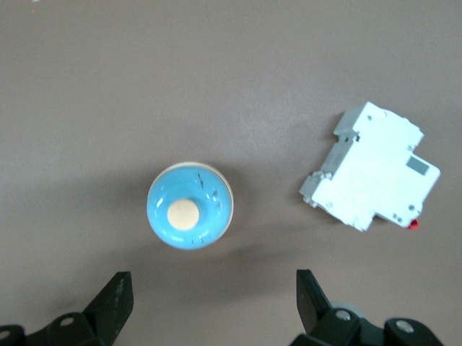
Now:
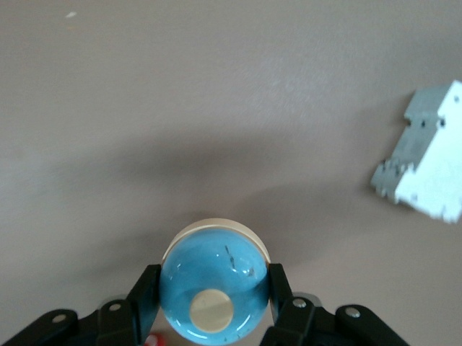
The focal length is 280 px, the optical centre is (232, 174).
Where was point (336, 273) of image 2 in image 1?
[260, 279]
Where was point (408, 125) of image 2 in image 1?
[337, 141]
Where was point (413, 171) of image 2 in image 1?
[330, 180]
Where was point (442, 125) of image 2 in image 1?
[357, 139]
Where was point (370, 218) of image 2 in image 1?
[297, 227]
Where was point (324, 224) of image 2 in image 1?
[253, 228]
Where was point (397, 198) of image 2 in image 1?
[315, 204]
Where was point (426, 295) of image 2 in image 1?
hidden
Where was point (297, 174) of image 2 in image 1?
[231, 176]
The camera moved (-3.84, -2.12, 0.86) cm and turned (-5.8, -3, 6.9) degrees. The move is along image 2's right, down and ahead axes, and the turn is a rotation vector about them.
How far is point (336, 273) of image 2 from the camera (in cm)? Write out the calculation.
Same point in image 1: (260, 279)
Lens distortion: small
Without the rotation = (260, 279) rotated by (5.8, 3, -6.9) degrees = (284, 244)
Shift in x = 284 - 336 = -52 px
Pixels from centre = 284 - 232 = 52 px
Depth = (focal length · move right - pixels from centre · move ahead) / shift = (280 · (-3.84) - 52 · 0.86) / (-52) = (-1075.2 - 44.72) / (-52) = -1119.92 / (-52) = 21.5 cm
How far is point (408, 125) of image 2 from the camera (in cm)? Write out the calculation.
Same point in image 1: (337, 141)
Lens distortion: small
Without the rotation = (337, 141) rotated by (5.8, 3, -6.9) degrees = (350, 97)
Shift in x = 350 - 408 = -58 px
Pixels from centre = 350 - 232 = 118 px
Depth = (focal length · move right - pixels from centre · move ahead) / shift = (280 · (-3.84) - 118 · 0.86) / (-58) = (-1075.2 - 101.48) / (-58) = -1176.68 / (-58) = 20.3 cm
